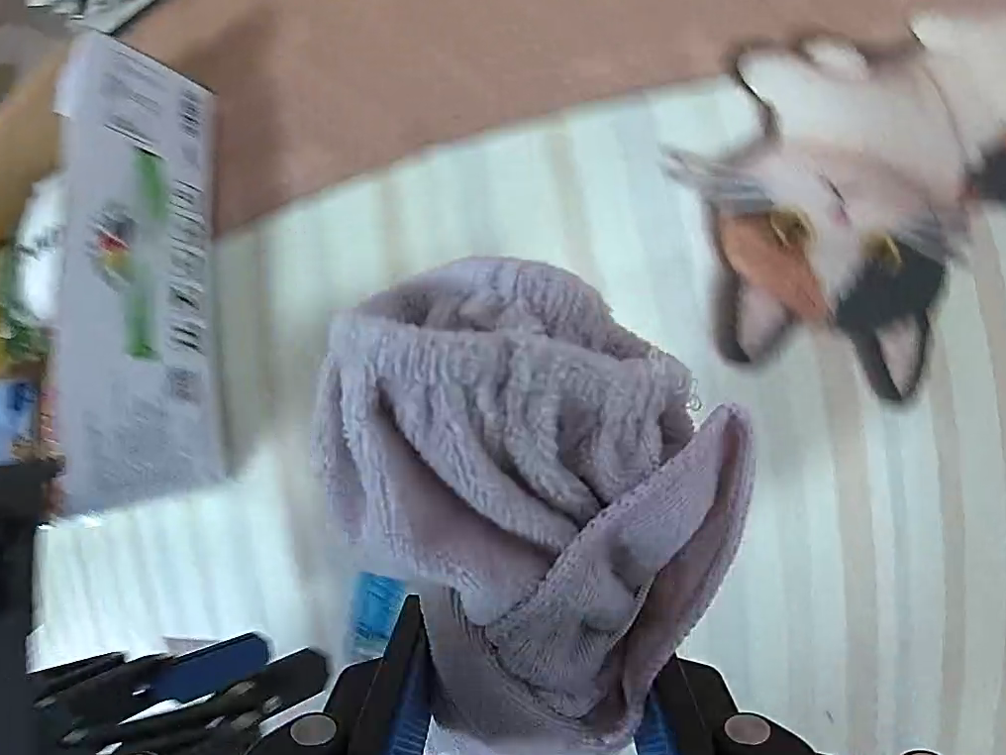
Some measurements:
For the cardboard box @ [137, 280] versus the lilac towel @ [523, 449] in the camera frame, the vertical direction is up.
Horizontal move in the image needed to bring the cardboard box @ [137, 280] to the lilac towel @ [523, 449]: right.
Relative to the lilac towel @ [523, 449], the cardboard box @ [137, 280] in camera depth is farther.
